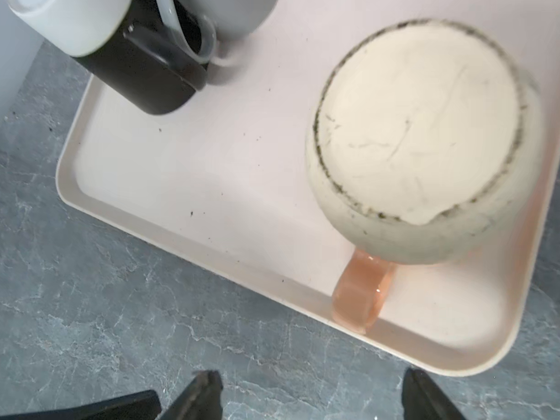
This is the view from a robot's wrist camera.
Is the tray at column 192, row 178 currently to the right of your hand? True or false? False
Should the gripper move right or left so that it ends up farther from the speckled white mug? Left
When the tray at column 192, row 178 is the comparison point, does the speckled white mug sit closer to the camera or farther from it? Closer
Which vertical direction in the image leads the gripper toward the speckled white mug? Up
